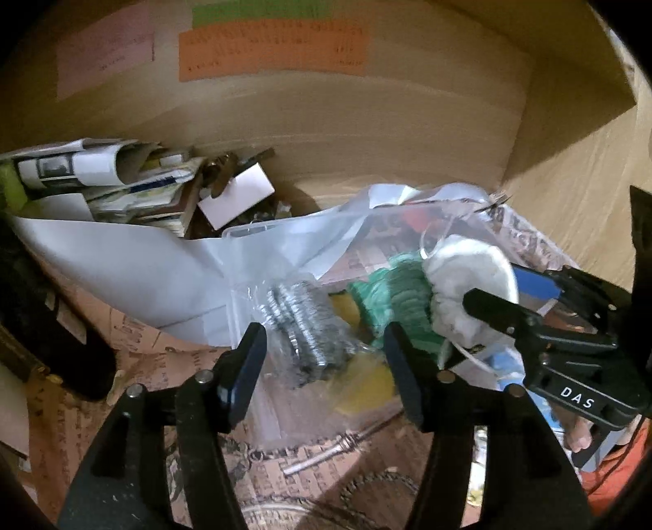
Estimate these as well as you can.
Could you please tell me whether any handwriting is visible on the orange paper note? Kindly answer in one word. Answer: Yes
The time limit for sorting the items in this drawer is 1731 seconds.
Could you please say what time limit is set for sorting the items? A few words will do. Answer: 1731 seconds
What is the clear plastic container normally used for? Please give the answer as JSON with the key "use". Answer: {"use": "storing and organising small items"}
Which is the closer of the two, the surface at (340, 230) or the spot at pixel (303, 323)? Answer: The spot at pixel (303, 323).
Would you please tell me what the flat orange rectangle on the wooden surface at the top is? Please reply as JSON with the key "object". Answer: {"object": "paper note"}
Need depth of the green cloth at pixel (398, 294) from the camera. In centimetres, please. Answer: 18.4 cm.
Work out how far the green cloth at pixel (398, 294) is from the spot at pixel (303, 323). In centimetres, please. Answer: 7.8 cm.
